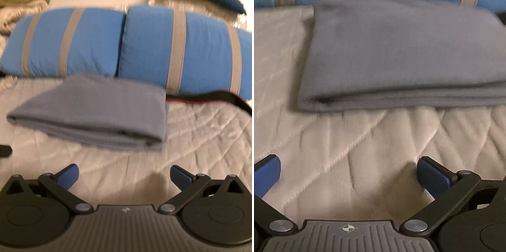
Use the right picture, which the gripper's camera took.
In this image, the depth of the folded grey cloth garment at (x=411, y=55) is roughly 24 centimeters.
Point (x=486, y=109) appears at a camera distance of 25 centimeters.
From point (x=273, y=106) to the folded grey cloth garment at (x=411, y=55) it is 15 centimeters.
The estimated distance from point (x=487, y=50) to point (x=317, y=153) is 24 centimeters.
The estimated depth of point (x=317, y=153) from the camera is 18 centimeters.
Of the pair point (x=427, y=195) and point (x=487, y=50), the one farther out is point (x=487, y=50).
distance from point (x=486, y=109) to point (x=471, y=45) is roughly 8 centimeters
